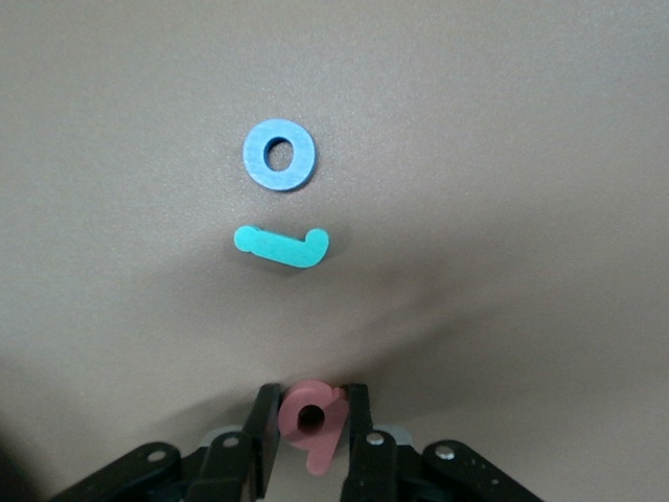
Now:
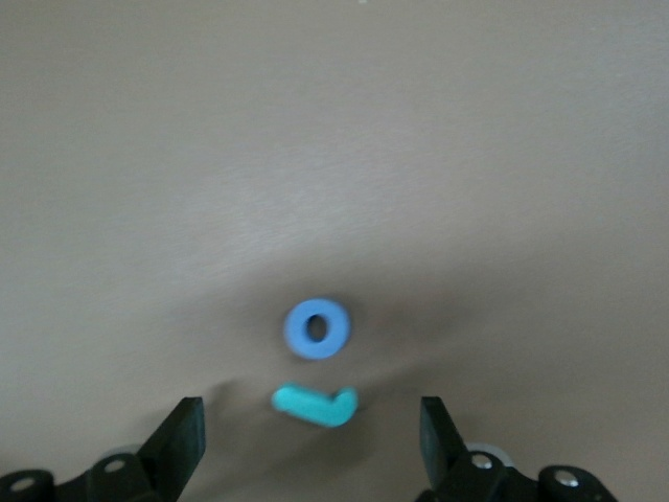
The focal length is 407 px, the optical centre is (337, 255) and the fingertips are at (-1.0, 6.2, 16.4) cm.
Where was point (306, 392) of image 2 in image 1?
[270, 232]
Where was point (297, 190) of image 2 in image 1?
out of view
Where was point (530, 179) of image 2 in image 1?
out of view
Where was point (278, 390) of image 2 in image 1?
[240, 229]
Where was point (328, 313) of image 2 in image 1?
[290, 135]
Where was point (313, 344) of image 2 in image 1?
[274, 173]
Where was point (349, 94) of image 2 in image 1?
out of view
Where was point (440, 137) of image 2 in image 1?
out of view
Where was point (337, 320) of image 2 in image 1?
[301, 143]
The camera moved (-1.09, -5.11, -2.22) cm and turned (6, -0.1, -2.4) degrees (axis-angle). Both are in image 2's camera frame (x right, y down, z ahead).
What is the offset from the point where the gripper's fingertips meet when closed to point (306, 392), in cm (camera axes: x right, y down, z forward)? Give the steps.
In image 1: (270, 232)
Lens distortion: small
Corrected for the turn = (270, 232) rotated by (-6, 0.1, 2.4) degrees = (271, 272)
Disparity in y = 272 - 392 = -120 px
Pixels from centre = 272 - 255 = 17 px
Depth = (focal length * move down - pixels from centre * move ahead) / disparity = (407 * (-5.11) - 17 * (-2.22)) / (-120) = (-2079.77 - (-37.74)) / (-120) = -2042.03 / (-120) = 17.0 cm
Right of the camera = (x - centre x) * depth / focal length = (306 - 337) * 17.0 / 407 = -1.3 cm
Down from the camera = (y - centre y) * depth / focal length = (392 - 255) * 17.0 / 407 = 5.7 cm
Offset = (right, down, depth) - fingertips = (-1.3, 5.7, 17.0) - (-1.0, 6.2, 16.4) = (-0.3, -0.5, 0.6) cm
Would the fingertips close on that exact spot? maybe
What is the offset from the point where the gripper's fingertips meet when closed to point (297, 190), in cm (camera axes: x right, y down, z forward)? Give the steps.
In image 1: out of view, so can't triangulate
Depth by eye: about 17.2 cm
Right of the camera = (x - centre x) * depth / focal length = (297 - 337) * 17.2 / 407 = -1.7 cm
Down from the camera = (y - centre y) * depth / focal length = (190 - 255) * 17.2 / 407 = -2.7 cm
Offset = (right, down, depth) - fingertips = (-1.7, -2.7, 17.2) - (-1.0, 6.2, 16.4) = (-0.7, -8.9, 0.8) cm
Would the fingertips close on that exact spot? no
